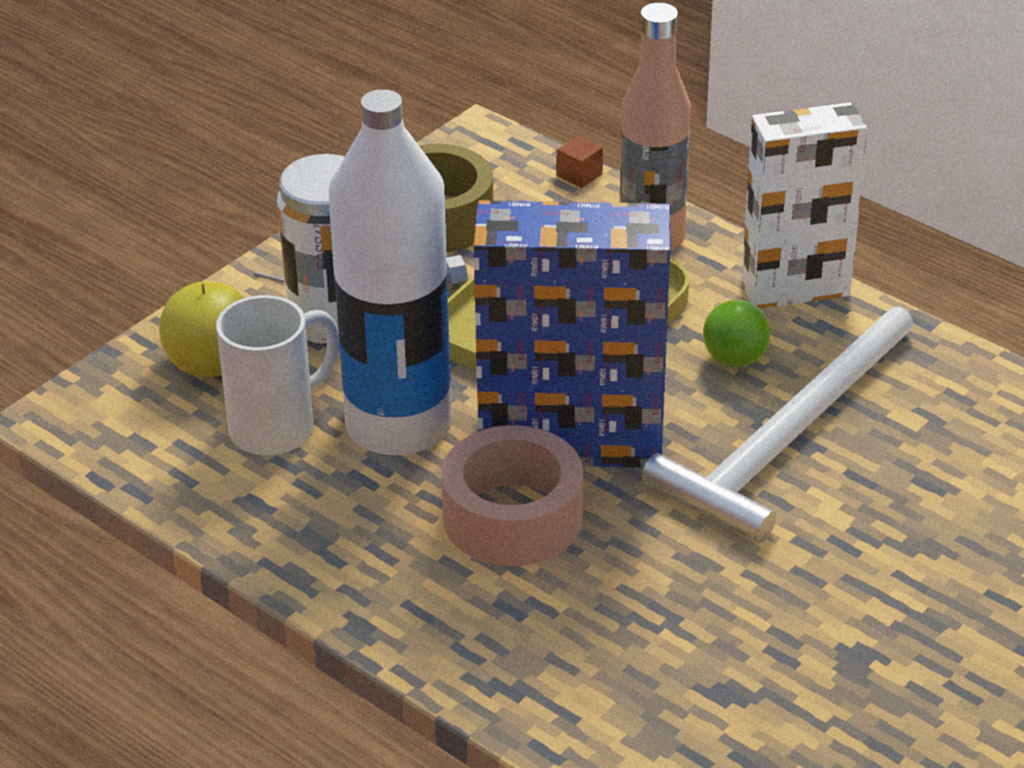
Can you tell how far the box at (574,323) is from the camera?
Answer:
6.0 ft.
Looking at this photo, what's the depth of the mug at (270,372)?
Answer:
It's about 6.2 ft away.
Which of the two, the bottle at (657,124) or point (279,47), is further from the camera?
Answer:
Point (279,47) lies farther out.
